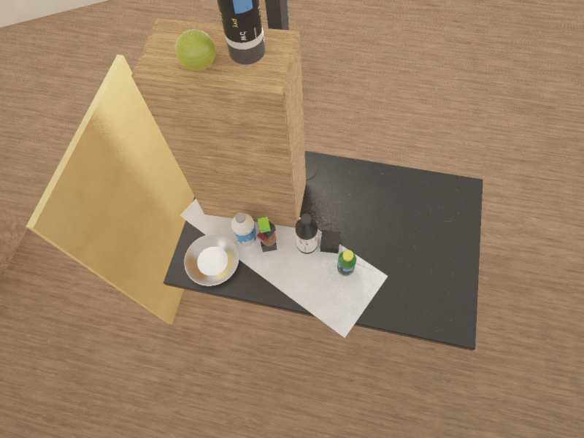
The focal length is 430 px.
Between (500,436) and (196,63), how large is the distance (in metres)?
1.934

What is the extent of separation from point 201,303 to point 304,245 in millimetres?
1049

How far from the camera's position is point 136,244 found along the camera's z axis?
1.625 metres

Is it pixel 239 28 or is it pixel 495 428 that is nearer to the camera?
pixel 239 28

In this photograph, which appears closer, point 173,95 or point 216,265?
point 173,95

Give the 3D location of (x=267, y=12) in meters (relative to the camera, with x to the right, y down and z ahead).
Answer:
(-0.122, -1.035, 2.153)

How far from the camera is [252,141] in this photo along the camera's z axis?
3.329 feet

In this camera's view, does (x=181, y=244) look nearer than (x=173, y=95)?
No

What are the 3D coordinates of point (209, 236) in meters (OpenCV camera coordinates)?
(-0.270, 0.056, 1.402)

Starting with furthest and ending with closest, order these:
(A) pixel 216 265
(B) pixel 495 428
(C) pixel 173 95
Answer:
(B) pixel 495 428 → (A) pixel 216 265 → (C) pixel 173 95

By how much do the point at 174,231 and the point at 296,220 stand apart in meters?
0.802

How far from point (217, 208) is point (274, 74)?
2.035ft

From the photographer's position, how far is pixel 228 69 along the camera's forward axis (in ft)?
2.884

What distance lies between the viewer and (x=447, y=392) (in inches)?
76.34

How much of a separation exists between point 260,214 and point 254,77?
0.581m

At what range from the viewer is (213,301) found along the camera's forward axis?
217.2cm

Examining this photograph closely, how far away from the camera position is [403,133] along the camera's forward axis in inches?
100.57

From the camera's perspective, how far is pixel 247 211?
4.504ft

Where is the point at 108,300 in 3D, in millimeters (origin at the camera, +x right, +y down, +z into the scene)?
(-939, 416, 2202)

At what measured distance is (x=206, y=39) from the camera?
83.1cm

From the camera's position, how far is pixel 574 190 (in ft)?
7.681

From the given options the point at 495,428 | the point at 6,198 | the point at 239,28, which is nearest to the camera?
the point at 239,28

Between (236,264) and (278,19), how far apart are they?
4.666 ft
